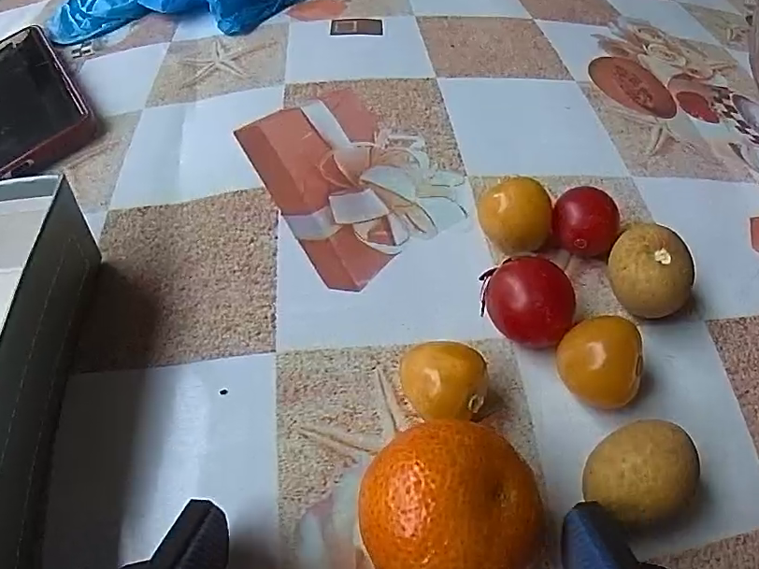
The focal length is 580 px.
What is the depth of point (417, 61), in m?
0.23
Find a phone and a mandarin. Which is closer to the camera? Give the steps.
Phone: at (10, 105), depth: about 21.1 cm
Mandarin: at (446, 504), depth: about 9.8 cm
Comparison: 9.8 < 21.1
Closer: mandarin
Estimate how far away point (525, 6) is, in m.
0.27
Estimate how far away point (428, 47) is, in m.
0.24
